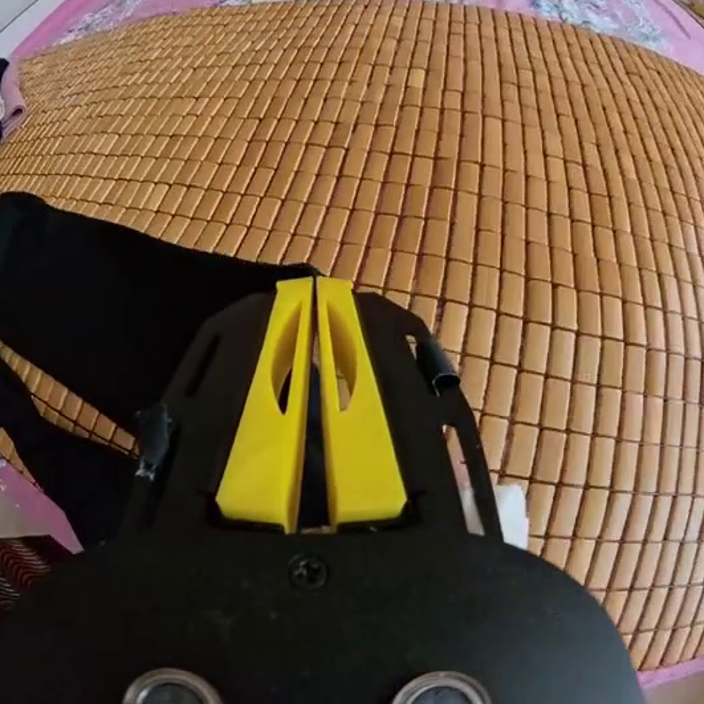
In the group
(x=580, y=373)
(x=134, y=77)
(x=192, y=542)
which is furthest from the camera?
(x=134, y=77)

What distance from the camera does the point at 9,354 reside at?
312 millimetres

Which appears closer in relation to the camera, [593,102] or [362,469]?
[362,469]

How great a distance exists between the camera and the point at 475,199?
314 millimetres

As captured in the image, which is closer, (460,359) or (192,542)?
(192,542)

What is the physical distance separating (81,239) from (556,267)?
1.586 ft

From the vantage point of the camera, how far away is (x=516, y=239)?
301 mm

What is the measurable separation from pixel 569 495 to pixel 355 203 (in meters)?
0.304

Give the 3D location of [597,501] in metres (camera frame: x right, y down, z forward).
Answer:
(0.185, 0.119, 0.241)

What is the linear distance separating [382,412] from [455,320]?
0.724 feet

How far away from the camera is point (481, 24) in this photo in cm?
39.4

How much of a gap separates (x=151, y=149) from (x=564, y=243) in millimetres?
478

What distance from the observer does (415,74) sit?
0.368m

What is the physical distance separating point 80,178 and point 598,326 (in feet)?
2.007

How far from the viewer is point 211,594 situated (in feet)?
0.152

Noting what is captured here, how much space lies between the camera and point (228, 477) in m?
0.066

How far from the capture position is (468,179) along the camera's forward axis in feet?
1.053

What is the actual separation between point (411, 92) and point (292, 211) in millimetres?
214

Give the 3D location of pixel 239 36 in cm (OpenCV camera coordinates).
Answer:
(-17.4, -50.2, 43.5)

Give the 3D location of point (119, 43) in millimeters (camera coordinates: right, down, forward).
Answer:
(-468, -612, 479)

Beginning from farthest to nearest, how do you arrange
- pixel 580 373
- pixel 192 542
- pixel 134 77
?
pixel 134 77 → pixel 580 373 → pixel 192 542

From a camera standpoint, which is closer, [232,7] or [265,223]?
[265,223]

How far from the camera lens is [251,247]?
0.320 m
